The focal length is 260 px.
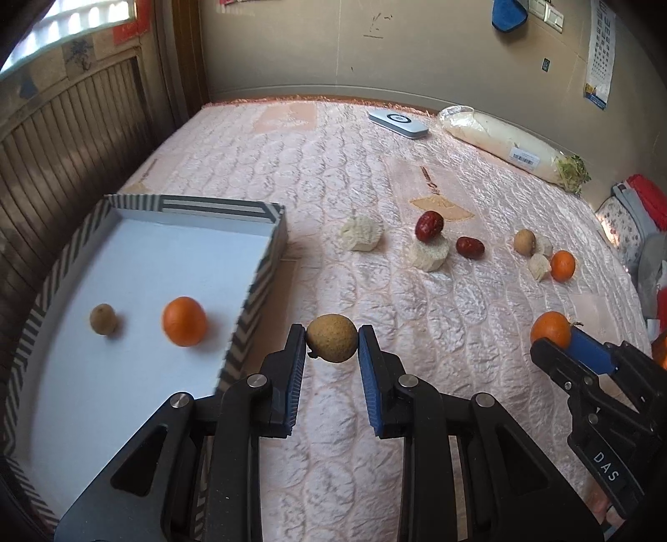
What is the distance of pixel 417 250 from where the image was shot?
19.4 cm

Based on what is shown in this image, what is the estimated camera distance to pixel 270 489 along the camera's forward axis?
0.342 ft

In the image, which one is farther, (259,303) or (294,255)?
(294,255)

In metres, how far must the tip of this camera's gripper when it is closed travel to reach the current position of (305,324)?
0.041

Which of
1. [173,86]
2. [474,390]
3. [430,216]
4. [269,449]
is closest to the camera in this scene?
[269,449]

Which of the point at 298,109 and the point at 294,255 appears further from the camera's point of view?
the point at 298,109

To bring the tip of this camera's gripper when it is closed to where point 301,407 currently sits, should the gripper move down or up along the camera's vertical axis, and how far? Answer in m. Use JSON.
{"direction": "down", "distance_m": 0.045}

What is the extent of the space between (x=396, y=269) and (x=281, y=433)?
15.8 centimetres

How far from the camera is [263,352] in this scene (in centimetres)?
15.5

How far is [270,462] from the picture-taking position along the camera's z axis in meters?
0.115

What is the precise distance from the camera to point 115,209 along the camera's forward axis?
0.684ft

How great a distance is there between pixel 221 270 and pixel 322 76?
2.102 ft

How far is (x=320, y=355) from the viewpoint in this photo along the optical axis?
0.382 ft

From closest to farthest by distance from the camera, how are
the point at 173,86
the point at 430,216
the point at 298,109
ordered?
the point at 430,216, the point at 298,109, the point at 173,86

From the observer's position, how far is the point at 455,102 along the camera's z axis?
57.1 centimetres

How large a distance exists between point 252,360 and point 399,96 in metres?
0.743

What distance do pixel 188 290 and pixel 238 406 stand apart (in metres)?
0.140

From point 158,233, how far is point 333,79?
2.035 feet

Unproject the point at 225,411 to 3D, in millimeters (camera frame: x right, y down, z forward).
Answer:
(-31, 41, 63)

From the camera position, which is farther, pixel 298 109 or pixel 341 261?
pixel 298 109

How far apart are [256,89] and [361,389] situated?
756 mm

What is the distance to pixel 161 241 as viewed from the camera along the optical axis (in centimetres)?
20.3

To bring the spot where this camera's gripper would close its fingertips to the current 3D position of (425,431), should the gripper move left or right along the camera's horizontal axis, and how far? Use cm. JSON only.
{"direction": "right", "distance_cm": 2.6}

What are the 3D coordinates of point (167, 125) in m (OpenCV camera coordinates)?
(-0.409, -0.370, 0.471)

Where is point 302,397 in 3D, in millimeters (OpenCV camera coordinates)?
(-17, 75, 140)

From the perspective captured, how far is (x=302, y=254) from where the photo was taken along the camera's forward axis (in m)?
0.203

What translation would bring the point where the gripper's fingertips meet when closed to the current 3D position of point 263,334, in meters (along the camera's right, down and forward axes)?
(-0.044, 0.006, 0.032)
